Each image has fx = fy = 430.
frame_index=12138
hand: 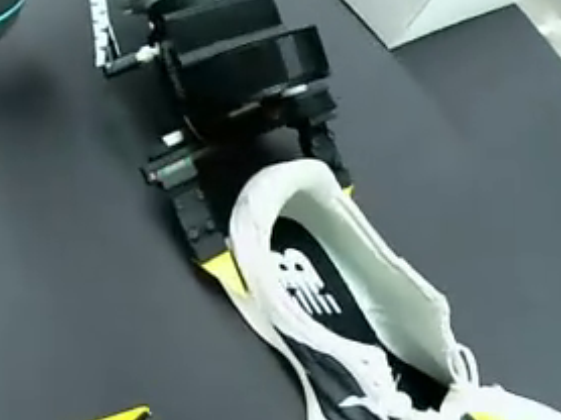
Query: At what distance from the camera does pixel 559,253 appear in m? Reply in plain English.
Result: I'd estimate 0.390 meters.
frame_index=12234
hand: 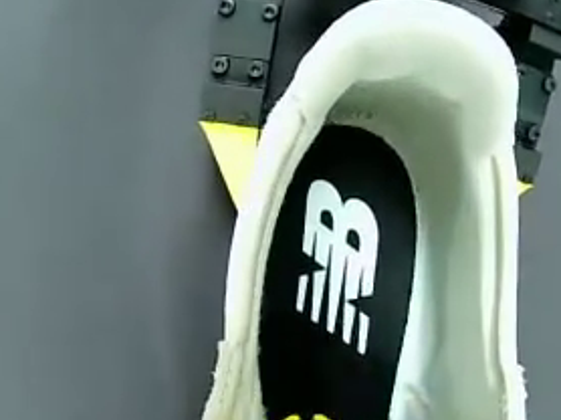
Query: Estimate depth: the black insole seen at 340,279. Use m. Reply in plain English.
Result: That's 0.143 meters.
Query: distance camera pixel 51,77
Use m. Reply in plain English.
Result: Approximately 0.195 meters.
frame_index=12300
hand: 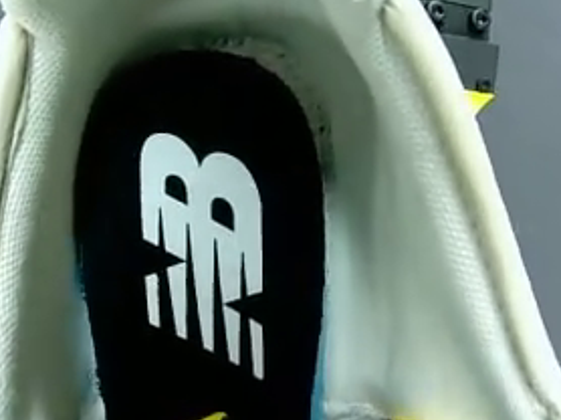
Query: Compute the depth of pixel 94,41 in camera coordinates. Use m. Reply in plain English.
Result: 0.071 meters.
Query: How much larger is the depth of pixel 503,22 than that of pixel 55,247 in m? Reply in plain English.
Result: Around 0.071 meters deeper.
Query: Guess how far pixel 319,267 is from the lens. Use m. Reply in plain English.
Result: That's 0.101 meters.
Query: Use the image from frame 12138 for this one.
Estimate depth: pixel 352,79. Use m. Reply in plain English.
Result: The camera is 0.390 meters from pixel 352,79.
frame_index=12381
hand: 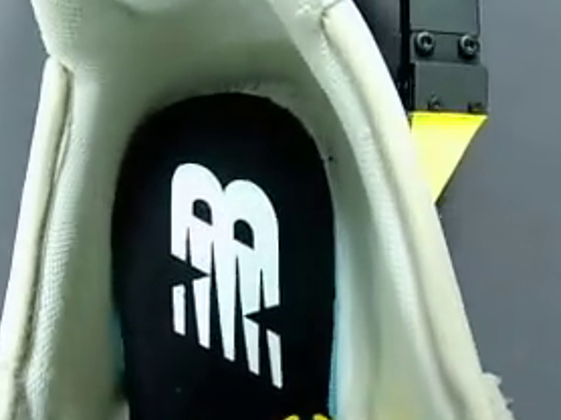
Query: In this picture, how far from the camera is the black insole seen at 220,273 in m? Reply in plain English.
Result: About 0.106 meters from the camera.
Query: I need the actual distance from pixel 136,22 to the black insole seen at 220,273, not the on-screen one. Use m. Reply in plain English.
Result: Approximately 0.063 meters.
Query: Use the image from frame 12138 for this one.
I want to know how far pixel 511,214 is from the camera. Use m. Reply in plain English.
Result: It's 0.387 meters away.
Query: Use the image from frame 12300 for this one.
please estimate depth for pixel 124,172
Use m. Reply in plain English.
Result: About 0.095 meters from the camera.
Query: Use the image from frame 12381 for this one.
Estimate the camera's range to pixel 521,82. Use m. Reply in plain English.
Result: I'd estimate 0.147 meters.
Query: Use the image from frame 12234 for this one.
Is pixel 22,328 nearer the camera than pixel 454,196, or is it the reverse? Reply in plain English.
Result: Pixel 454,196 sits closer.
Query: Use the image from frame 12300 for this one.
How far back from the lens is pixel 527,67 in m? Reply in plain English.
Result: Maybe 0.140 meters.
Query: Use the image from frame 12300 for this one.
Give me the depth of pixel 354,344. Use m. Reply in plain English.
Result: I'd say 0.097 meters.
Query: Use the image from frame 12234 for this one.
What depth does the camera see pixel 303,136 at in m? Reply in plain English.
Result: Roughly 0.098 meters.
